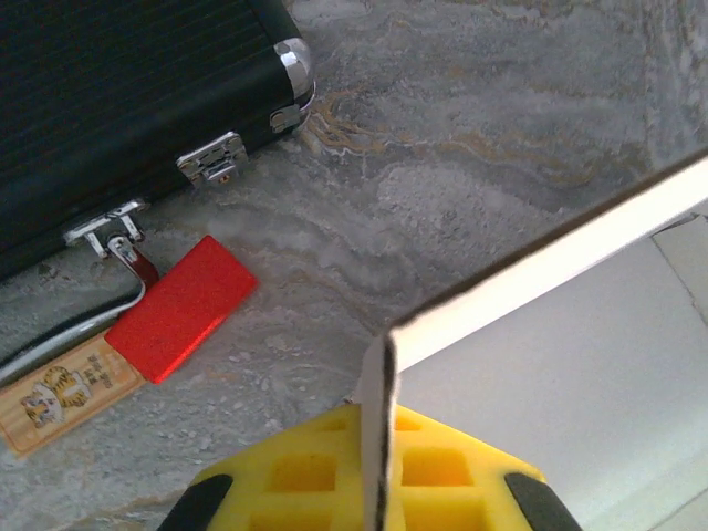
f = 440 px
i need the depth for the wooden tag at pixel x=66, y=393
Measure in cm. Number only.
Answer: 18.5
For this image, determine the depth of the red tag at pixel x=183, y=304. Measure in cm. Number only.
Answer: 18.0
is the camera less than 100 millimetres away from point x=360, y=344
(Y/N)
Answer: N
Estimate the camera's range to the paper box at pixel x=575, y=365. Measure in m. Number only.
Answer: 0.233
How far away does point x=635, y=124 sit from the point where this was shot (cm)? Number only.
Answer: 25.3
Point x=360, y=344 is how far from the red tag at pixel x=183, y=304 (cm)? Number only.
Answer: 8.7
